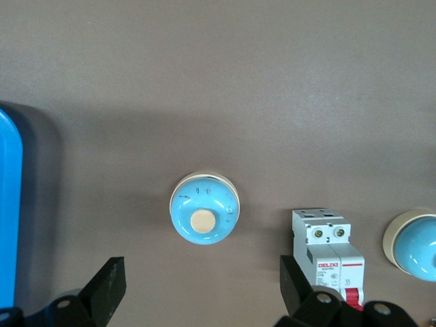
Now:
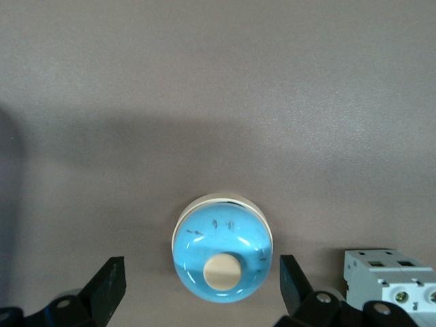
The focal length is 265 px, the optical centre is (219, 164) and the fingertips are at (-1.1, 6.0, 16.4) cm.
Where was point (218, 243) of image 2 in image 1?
[200, 203]
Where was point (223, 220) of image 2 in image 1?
[203, 188]
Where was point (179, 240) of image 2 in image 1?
[174, 202]
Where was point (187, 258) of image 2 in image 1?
[179, 213]
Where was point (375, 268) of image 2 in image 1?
[306, 218]
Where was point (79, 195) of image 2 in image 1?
[102, 176]
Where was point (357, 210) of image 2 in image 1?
[300, 181]
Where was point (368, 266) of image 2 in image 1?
[303, 217]
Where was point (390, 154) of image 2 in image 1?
[321, 141]
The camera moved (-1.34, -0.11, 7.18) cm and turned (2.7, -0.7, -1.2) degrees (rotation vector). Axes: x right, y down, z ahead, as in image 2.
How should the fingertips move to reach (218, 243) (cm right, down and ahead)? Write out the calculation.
Same point in image 1: (200, 203)
Lens distortion: small
With the camera's turn undone = (200, 203) rotated by (-2.7, 0.7, 1.2) degrees = (202, 215)
Shift in y = 215 − 243 = -28 px
Pixels from centre = 215 − 164 = 51 px
Depth = (focal length × move down − pixels from centre × move ahead) ÷ shift = (265 × (-0.11) − 51 × 7.18) ÷ (-28) = (-29.15 − 366.18) ÷ (-28) = -395.33 ÷ (-28) = 14.1 cm
Right of the camera = (x − centre x) × depth ÷ focal length = (218 − 219) × 14.1 ÷ 265 = -0.1 cm
Down from the camera = (y − centre y) × depth ÷ focal length = (243 − 164) × 14.1 ÷ 265 = 4.2 cm
From the fingertips = (right, down, depth) − fingertips = (-0.1, 4.2, 14.1) − (-1.1, 6.0, 16.4) = (1.0, -1.8, -2.3) cm
Would closing now pinch that exact spot? no
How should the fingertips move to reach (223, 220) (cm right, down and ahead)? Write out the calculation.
Same point in image 1: (203, 188)
Lens distortion: small
With the camera's turn undone = (203, 188) rotated by (-2.7, 0.7, 1.2) degrees = (206, 200)
Shift in y = 200 − 220 = -20 px
Pixels from centre = 200 − 164 = 36 px
Depth = (focal length × move down − pixels from centre × move ahead) ÷ shift = (265 × (-0.11) − 36 × 7.18) ÷ (-20) = (-29.15 − 258.48) ÷ (-20) = -287.63 ÷ (-20) = 14.4 cm
Right of the camera = (x − centre x) × depth ÷ focal length = (223 − 219) × 14.4 ÷ 265 = 0.2 cm
Down from the camera = (y − centre y) × depth ÷ focal length = (220 − 164) × 14.4 ÷ 265 = 3.0 cm
From the fingertips = (right, down, depth) − fingertips = (0.2, 3.0, 14.4) − (-1.1, 6.0, 16.4) = (1.3, -3.0, -2.0) cm
Would closing now pinch that exact spot? no
